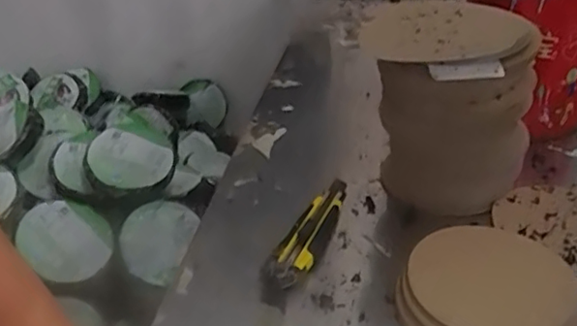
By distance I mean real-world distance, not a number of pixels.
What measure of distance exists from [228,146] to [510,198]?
977 mm

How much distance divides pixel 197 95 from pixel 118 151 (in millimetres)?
665

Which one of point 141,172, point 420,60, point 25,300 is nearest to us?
point 25,300

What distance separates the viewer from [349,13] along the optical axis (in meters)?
1.187

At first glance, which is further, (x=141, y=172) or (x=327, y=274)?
(x=141, y=172)

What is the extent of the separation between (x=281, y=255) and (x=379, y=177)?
0.187 meters

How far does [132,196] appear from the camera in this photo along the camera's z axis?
104.0 centimetres

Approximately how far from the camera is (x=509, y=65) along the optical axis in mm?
542

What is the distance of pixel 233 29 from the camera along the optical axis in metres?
1.584

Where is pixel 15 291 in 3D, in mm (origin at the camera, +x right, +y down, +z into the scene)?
(-143, 67, 313)

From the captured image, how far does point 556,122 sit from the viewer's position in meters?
0.722

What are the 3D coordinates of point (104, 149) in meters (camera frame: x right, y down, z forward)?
(-0.327, -0.023, 1.063)

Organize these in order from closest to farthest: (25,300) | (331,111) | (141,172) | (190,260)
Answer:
(25,300)
(190,260)
(331,111)
(141,172)

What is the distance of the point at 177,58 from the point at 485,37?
119.8 cm

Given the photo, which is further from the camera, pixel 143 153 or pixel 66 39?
pixel 66 39

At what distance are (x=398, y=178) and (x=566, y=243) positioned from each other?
0.601 feet

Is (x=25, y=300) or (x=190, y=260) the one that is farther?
(x=190, y=260)

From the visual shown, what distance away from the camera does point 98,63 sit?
173.9 centimetres

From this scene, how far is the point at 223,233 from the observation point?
2.042 feet

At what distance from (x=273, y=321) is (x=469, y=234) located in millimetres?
212

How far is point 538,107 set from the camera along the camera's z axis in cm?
71.1

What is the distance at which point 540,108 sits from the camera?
0.709 meters

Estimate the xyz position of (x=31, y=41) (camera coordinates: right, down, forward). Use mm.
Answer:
(-727, -344, 1696)
